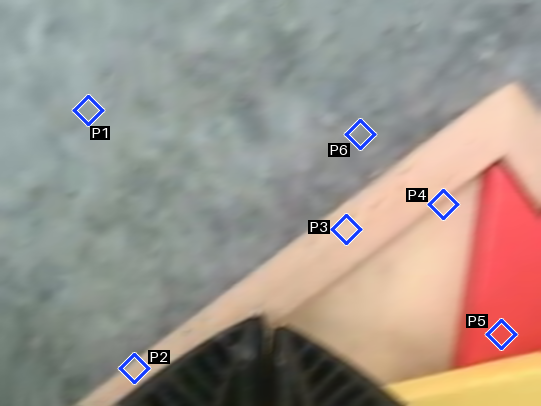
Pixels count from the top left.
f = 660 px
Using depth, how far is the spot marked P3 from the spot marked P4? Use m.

0.019 m

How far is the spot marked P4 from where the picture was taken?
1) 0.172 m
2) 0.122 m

2) 0.122 m

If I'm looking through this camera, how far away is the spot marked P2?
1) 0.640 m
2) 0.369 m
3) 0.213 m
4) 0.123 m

4) 0.123 m

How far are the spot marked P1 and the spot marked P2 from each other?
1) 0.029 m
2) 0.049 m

2) 0.049 m

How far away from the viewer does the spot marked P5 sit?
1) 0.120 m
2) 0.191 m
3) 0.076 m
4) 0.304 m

1) 0.120 m

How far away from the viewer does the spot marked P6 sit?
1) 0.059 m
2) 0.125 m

2) 0.125 m

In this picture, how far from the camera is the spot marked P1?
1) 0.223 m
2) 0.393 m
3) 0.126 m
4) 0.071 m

3) 0.126 m

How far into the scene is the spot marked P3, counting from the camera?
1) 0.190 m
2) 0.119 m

2) 0.119 m

